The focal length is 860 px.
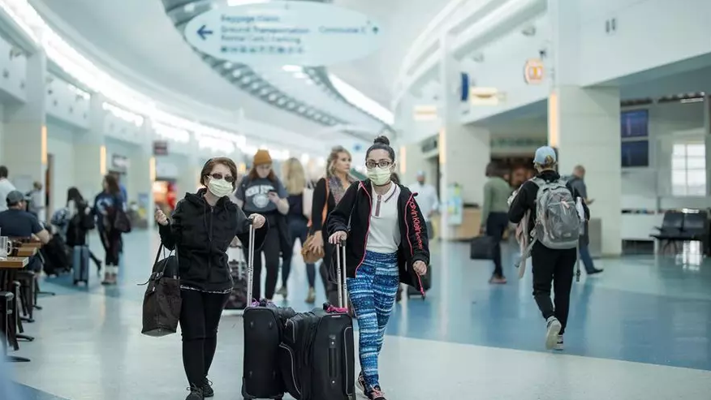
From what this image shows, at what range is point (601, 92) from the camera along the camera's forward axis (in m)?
16.2

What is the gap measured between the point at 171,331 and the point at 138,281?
323 inches

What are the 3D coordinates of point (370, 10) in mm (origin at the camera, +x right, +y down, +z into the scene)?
(399, -5045, 22938)

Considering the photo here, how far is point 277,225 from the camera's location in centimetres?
846

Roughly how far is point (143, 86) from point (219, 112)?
41.2ft

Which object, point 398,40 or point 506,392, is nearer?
point 506,392

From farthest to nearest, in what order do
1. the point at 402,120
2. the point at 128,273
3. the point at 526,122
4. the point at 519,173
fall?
1. the point at 402,120
2. the point at 526,122
3. the point at 128,273
4. the point at 519,173

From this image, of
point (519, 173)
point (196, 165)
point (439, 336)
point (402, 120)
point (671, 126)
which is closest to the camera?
point (439, 336)

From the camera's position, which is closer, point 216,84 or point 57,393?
point 57,393

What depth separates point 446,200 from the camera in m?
24.3

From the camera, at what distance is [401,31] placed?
27.4m

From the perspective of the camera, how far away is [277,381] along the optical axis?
465 centimetres

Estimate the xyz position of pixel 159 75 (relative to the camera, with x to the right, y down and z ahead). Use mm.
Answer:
(-7909, -5044, 34844)

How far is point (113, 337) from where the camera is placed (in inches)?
284

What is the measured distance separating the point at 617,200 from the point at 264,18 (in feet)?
26.2

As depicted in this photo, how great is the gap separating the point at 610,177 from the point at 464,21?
26.8ft

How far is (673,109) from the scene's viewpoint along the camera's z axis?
19922mm

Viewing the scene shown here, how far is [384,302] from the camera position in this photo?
4719mm

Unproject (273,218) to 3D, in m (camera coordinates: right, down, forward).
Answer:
(-0.80, 0.18, 8.43)

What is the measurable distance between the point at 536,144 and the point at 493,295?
17.5 meters

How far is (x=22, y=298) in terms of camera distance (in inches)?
321

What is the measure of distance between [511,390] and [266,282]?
3.69m

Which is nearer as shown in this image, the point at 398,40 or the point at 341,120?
the point at 398,40
